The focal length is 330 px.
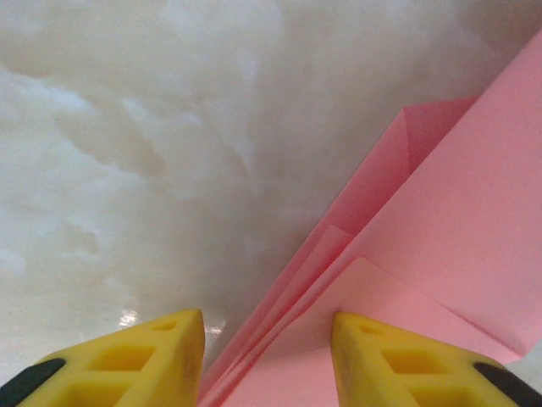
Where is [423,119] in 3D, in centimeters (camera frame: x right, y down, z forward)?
(4.7, -2.6, 9.8)

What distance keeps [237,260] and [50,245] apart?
2.11 inches

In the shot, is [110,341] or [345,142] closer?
[110,341]

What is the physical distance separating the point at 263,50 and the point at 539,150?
0.085 m

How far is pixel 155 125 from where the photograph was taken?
9.1 cm

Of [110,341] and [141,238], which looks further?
[141,238]

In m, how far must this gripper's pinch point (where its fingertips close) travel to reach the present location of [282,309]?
0.007

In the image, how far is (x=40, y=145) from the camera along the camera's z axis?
0.088 m

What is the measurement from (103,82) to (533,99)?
11.9 centimetres

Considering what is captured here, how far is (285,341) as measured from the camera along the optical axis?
0.315ft

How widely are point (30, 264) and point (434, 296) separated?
12.0cm

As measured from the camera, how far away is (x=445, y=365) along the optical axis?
64 mm

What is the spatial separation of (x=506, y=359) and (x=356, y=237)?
0.081 meters

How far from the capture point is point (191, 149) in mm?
93

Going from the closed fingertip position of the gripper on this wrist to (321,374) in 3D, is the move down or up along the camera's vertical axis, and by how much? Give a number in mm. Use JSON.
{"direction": "down", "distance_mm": 18}

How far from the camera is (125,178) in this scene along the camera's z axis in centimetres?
9.3

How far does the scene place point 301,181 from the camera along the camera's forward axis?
0.325 ft

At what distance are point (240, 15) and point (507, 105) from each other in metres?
0.077

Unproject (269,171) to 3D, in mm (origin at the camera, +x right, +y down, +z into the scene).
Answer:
(1, -10, 97)

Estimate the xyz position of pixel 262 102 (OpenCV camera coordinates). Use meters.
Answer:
(-0.001, -0.029, 0.093)

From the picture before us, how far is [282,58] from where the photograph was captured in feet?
0.300

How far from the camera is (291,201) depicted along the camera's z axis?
100mm

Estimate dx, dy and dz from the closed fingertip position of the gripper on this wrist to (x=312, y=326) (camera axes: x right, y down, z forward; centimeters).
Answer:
(1.3, 0.0, 0.2)

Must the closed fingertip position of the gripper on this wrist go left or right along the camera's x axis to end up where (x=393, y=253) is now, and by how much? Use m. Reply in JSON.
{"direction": "right", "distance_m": 0.036}
